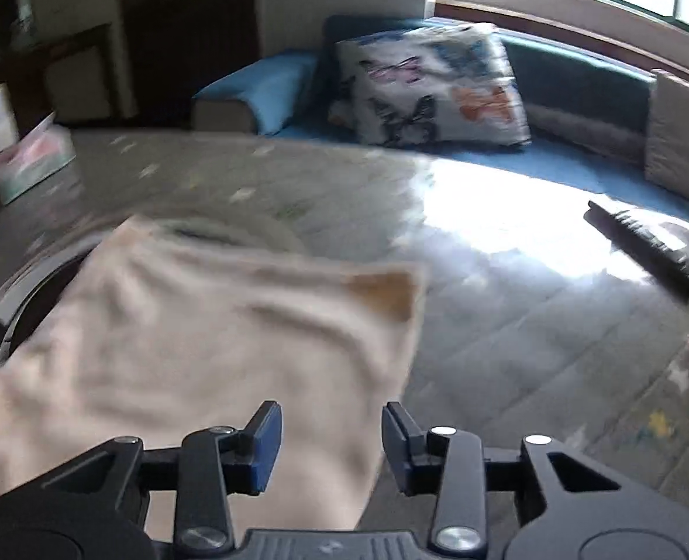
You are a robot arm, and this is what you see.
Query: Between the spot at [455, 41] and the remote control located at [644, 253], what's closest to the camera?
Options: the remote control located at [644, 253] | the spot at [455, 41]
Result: the remote control located at [644, 253]
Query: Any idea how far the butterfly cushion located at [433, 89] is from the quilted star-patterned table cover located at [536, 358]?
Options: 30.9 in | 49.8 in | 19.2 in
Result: 49.8 in
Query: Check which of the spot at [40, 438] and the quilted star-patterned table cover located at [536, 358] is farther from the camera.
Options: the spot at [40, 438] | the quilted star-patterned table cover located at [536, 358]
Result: the quilted star-patterned table cover located at [536, 358]
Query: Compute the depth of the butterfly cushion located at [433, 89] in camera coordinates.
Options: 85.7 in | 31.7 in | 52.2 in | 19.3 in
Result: 52.2 in
